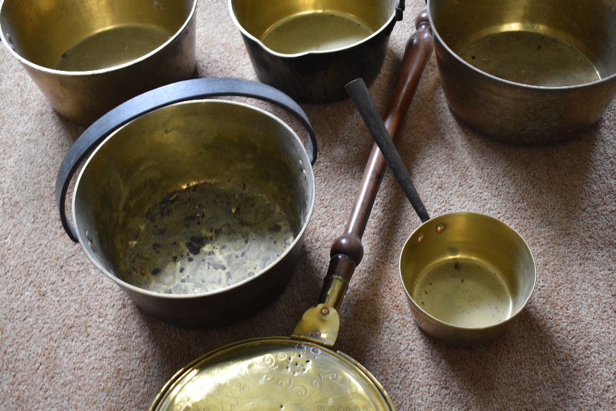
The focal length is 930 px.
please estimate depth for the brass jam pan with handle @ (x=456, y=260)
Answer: I'd say 108.9 cm.
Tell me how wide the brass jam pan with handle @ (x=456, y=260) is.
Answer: That'd be about 13.8 cm.
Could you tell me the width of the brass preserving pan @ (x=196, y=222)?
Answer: About 30.8 cm, judging by the image.
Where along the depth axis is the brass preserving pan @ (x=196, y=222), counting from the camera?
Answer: Around 113.5 cm.
